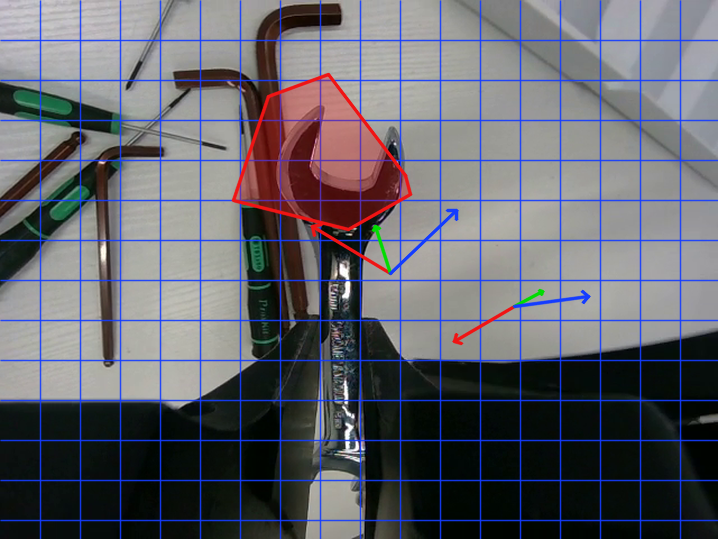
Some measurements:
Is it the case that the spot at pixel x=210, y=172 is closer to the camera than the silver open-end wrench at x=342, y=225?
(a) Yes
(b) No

b

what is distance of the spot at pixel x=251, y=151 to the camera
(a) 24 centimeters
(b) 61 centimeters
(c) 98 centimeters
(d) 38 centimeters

a

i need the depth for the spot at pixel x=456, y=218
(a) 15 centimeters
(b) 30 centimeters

b

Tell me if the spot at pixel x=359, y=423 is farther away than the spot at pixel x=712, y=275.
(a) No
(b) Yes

a

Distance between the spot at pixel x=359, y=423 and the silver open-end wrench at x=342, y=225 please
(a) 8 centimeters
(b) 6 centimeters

b

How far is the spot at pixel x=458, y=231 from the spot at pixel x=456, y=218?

1 centimeter

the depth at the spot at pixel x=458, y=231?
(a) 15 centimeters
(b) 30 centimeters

b

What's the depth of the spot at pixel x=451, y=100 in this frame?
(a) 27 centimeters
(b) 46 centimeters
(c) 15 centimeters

a

